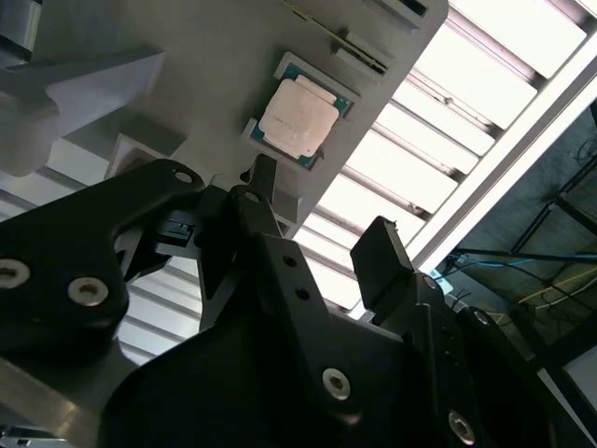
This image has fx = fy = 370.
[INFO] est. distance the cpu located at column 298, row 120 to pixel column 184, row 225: 6.2 in
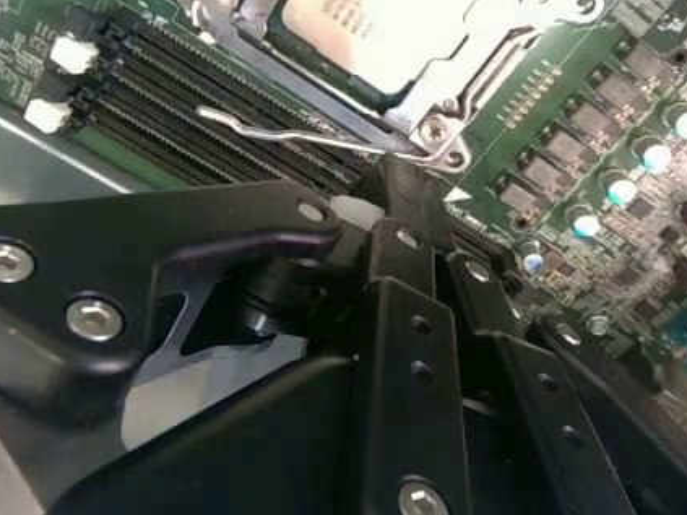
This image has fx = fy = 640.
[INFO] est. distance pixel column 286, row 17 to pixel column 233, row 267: 3.7 in
